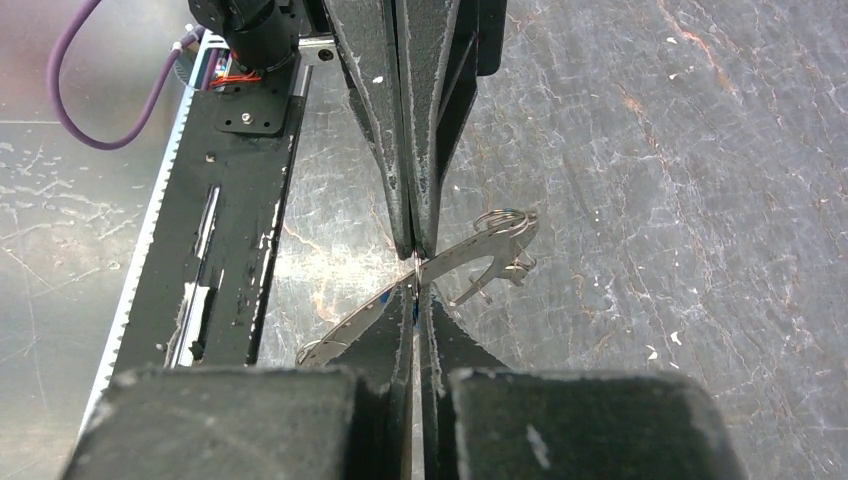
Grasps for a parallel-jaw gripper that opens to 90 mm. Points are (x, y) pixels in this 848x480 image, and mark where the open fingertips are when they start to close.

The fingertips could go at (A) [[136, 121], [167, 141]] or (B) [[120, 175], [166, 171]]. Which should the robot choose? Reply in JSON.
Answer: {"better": "A", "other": "slips"}

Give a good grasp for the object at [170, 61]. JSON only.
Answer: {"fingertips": [[137, 105], [180, 102]]}

